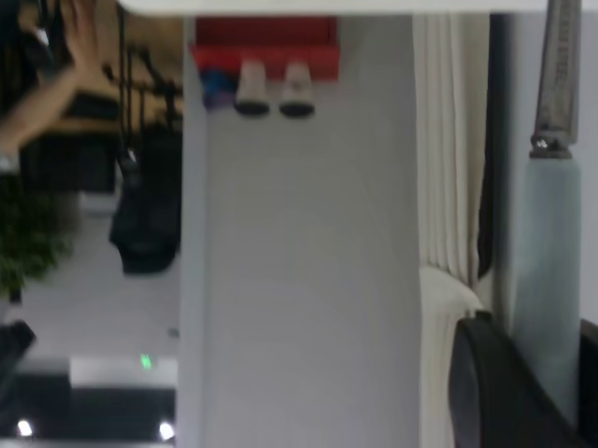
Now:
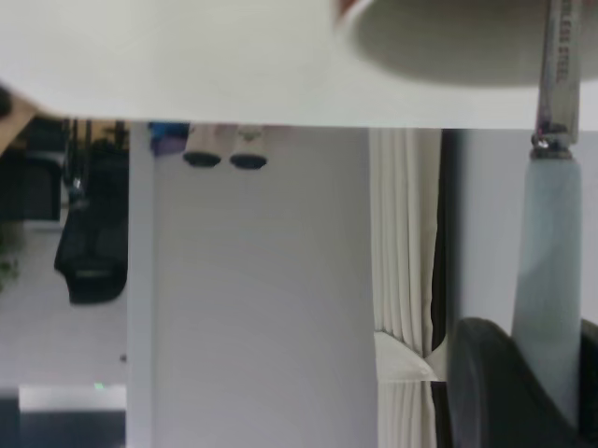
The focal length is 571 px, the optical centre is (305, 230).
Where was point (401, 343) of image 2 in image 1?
[446, 273]
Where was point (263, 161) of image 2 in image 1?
[311, 108]
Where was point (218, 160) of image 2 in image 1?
[267, 108]
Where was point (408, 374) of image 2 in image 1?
[453, 304]
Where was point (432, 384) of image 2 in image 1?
[477, 312]
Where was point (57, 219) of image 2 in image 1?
[112, 193]
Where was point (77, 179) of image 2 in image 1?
[130, 151]
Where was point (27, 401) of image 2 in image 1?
[77, 375]
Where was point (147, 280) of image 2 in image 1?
[201, 226]
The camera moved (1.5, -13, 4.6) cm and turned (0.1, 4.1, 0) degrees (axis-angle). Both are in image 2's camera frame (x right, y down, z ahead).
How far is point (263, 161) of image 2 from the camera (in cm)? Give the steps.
Same point in image 1: (311, 108)
Lens distortion: small
With the camera's turn undone = (311, 108) rotated by (-0.1, -4.1, 0) degrees = (270, 109)
Parallax in y = 109 - 161 = -52 px
Pixels from centre = 109 - 230 = -121 px
Depth = (focal length × move down - pixels from centre × move ahead) / parallax = (571 × (-13) - (-121) × 4.6) / (-52) = (-7423 - (-556.6)) / (-52) = -6866.4 / (-52) = 132.0 cm
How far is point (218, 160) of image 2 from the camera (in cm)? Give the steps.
Same point in image 1: (267, 108)
Lens distortion: small
With the camera's turn undone = (267, 108) rotated by (-0.1, -4.1, 0) degrees = (226, 108)
Parallax in y = 108 - 160 = -52 px
Pixels from centre = 108 - 230 = -122 px
Depth = (focal length × move down - pixels from centre × move ahead) / parallax = (571 × (-13) - (-122) × 4.6) / (-52) = (-7423 - (-561.2)) / (-52) = -6861.8 / (-52) = 132.0 cm
